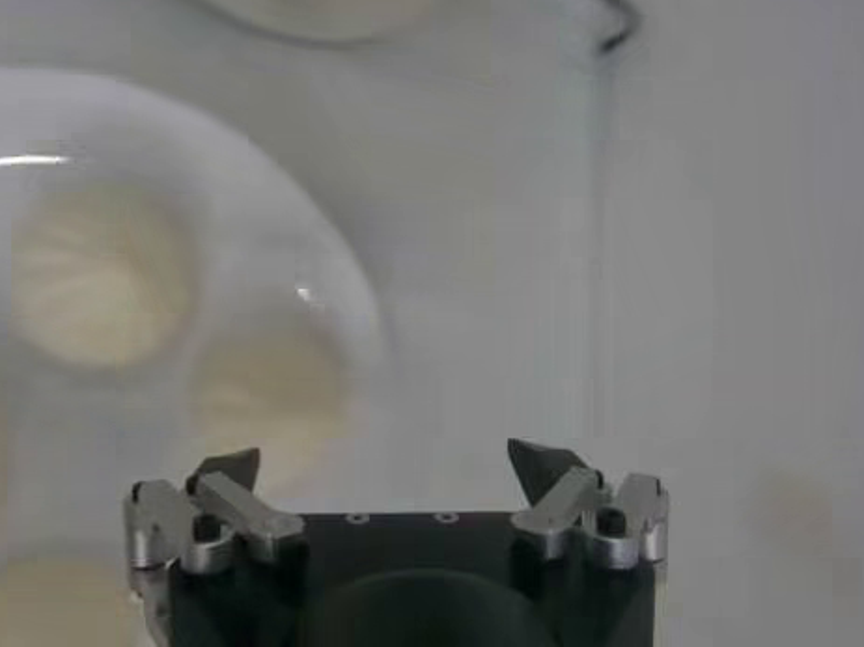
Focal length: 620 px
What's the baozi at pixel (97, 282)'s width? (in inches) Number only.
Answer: 3.1
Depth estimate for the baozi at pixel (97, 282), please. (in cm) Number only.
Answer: 28.1
